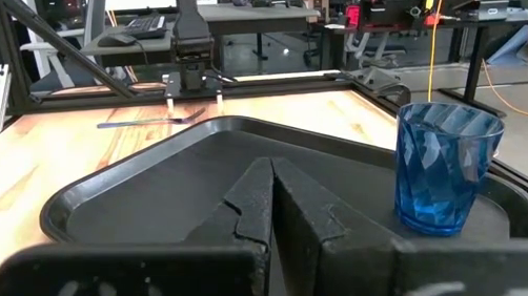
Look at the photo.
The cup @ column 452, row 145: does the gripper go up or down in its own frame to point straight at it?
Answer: Down
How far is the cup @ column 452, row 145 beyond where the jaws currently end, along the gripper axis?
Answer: 0.169 m
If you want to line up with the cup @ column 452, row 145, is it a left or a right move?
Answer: Right
